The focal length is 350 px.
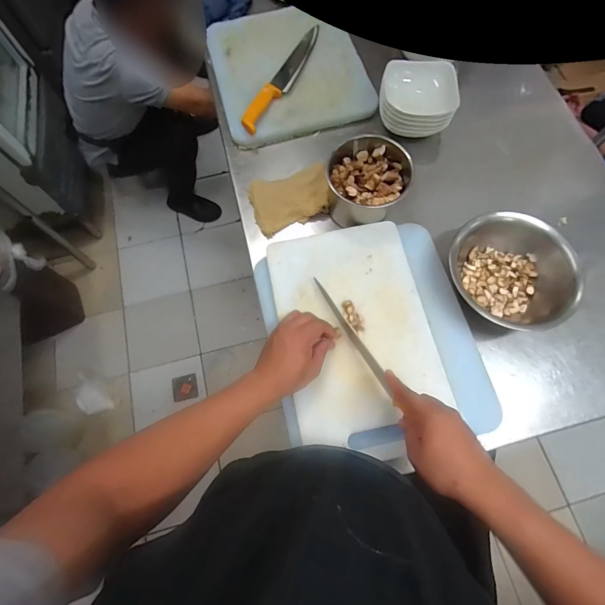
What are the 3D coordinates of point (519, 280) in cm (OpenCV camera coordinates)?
(39.1, -3.9, 62.9)

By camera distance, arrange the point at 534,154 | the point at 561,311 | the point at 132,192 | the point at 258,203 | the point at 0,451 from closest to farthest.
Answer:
the point at 561,311 → the point at 258,203 → the point at 534,154 → the point at 0,451 → the point at 132,192

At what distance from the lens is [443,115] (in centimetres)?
70.8

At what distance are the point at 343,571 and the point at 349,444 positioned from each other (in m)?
0.32

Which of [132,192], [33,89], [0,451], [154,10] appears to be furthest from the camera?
[132,192]

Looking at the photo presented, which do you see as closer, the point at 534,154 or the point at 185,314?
the point at 534,154

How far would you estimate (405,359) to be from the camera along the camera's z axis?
0.58m

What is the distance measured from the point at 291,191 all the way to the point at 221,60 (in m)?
0.40

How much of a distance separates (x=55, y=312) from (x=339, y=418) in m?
1.41

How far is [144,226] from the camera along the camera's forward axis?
5.898 feet

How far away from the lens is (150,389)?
4.770 ft

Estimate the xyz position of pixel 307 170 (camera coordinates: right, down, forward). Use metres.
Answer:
(0.011, -0.276, 0.731)

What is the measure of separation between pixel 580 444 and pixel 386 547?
151.0 cm

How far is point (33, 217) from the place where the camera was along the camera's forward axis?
1.29m

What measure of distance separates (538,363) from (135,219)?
1777mm

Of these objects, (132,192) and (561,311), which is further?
(132,192)

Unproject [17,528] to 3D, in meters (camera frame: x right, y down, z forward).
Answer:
(-0.235, 0.186, 0.287)

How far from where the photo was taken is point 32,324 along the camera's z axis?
54.16 inches

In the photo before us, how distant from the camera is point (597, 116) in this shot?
5.390ft

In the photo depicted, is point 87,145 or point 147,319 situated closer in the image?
point 87,145

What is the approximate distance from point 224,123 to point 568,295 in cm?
75.7

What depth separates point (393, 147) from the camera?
65.2cm

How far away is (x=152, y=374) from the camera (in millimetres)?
1475
